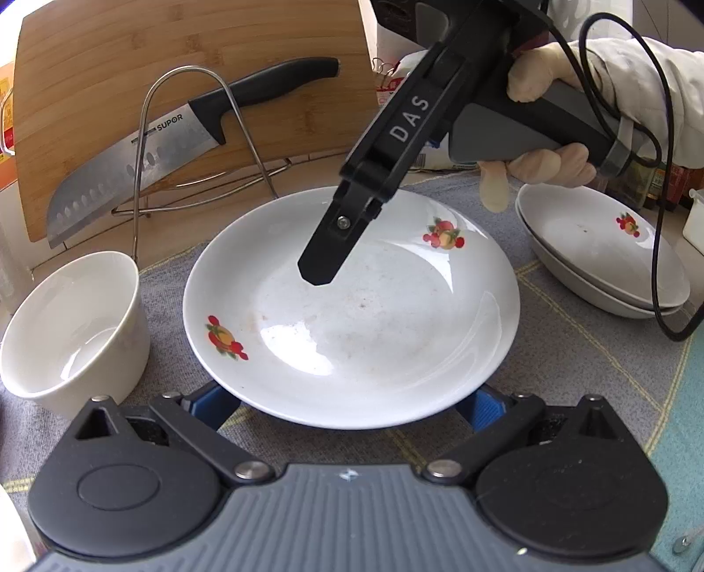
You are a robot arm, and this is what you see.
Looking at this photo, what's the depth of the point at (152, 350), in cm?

I'd say 17.6 cm.

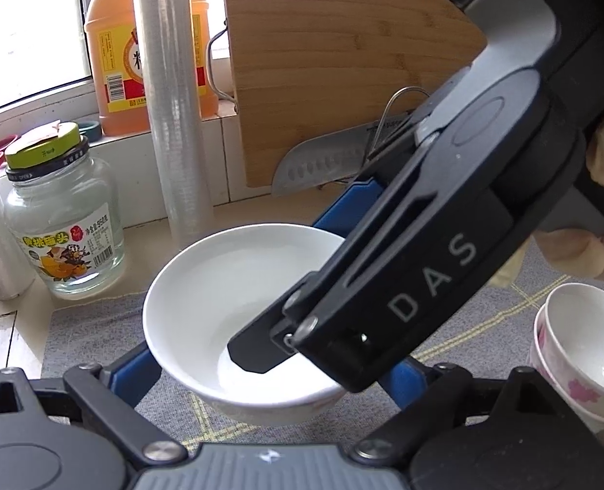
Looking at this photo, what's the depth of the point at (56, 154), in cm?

I'd say 23.4 cm.

